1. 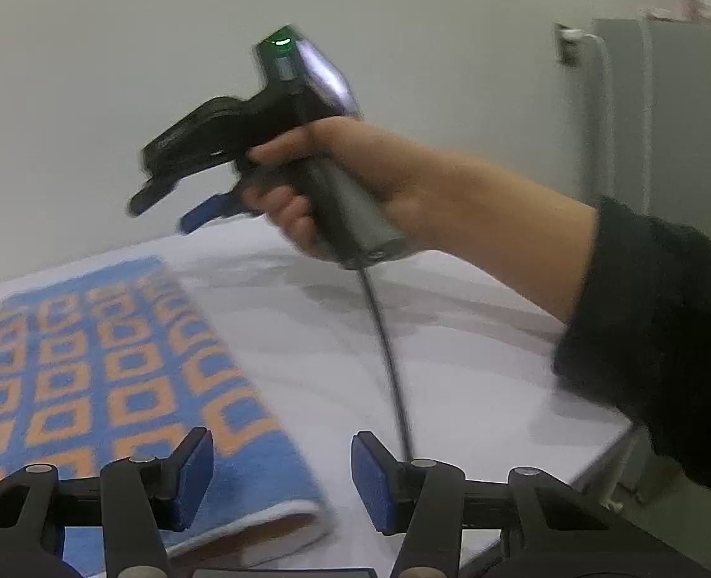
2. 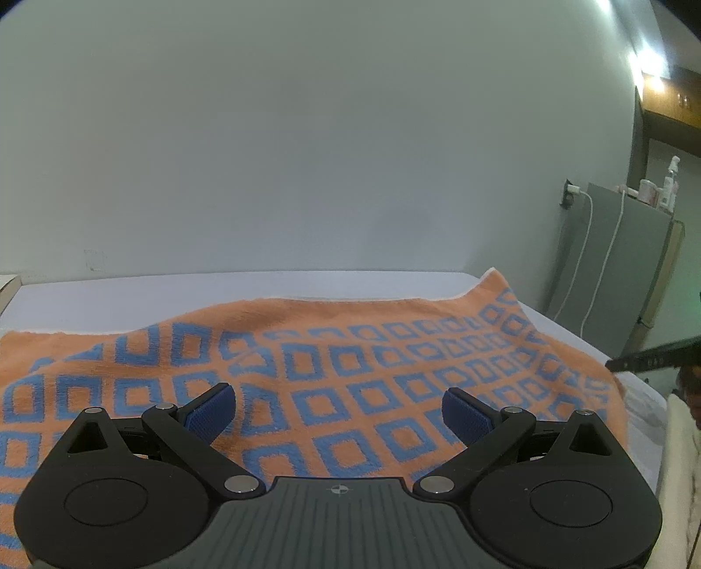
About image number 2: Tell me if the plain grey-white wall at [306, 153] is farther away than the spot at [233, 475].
Yes.
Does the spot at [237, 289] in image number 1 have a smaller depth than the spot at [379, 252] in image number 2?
Yes.
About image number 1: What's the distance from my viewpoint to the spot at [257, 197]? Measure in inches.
11.2
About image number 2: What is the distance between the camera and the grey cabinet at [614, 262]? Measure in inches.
28.1
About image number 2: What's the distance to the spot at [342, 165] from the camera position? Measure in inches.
16.4
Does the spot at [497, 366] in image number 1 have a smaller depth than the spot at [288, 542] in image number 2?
No.
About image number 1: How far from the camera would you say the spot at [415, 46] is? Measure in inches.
22.9
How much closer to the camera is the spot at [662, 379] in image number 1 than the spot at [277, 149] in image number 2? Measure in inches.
6.2
